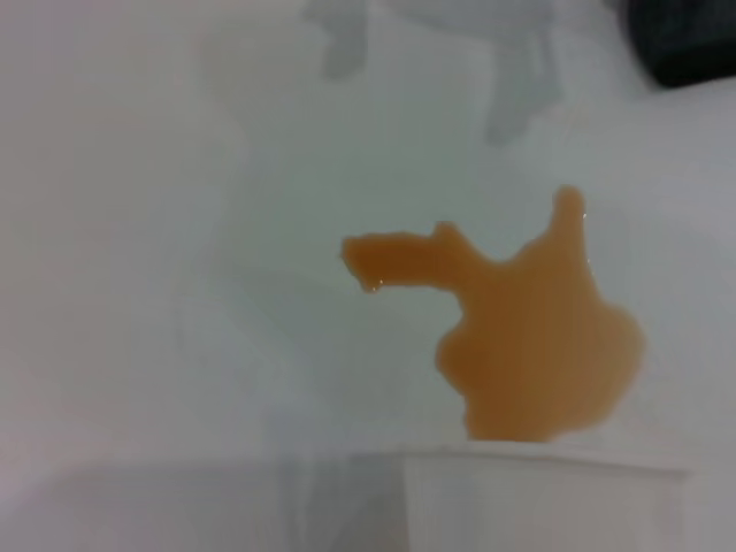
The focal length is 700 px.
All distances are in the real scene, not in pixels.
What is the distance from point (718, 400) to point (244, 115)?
0.640 feet

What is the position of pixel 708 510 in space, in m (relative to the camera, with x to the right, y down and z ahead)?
(0.108, 0.072, 0.219)

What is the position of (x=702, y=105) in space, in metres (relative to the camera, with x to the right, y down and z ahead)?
(0.136, -0.070, 0.283)

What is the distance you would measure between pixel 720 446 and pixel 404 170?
142mm

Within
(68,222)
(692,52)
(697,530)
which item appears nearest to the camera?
(697,530)

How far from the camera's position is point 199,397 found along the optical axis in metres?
0.224

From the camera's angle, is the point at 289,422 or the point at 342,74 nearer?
the point at 289,422

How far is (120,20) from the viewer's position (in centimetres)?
28.2

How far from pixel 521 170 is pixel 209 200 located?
116 mm

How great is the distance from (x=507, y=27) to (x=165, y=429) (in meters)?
0.208

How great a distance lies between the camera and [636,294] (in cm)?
24.8

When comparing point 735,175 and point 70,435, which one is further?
point 735,175

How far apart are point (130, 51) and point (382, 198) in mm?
116

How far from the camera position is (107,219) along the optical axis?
9.73 inches

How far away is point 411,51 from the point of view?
28.5 centimetres

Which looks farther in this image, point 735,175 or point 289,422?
point 735,175

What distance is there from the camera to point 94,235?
0.244m

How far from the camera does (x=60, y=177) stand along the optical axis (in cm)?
25.2

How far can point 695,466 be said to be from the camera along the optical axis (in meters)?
0.225

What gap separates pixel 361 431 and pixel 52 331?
10.5 cm

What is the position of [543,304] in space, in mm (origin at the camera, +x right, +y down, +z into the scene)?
(63, 9, 244)

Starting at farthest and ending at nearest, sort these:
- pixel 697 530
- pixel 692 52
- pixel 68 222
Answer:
pixel 692 52 > pixel 68 222 > pixel 697 530

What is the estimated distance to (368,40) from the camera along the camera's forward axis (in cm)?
28.6
